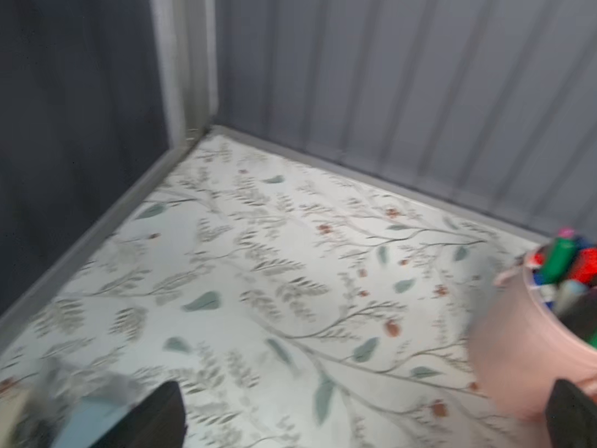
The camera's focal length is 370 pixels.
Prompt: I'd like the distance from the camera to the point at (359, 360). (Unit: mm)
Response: 330 mm

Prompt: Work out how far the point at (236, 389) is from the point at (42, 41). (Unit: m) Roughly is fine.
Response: 0.29 m

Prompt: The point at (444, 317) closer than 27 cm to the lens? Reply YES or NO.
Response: NO

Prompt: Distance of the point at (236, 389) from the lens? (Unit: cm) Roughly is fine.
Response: 31 cm

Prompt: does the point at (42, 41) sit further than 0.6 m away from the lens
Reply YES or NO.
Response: NO

